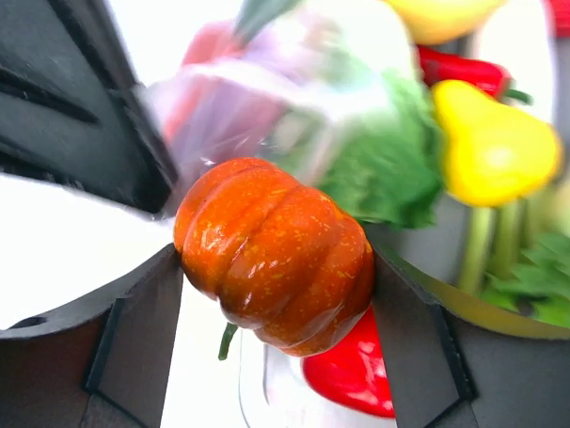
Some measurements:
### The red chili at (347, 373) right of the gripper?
Yep

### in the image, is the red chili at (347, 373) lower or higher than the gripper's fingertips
Lower

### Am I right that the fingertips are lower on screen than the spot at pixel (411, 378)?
Nope

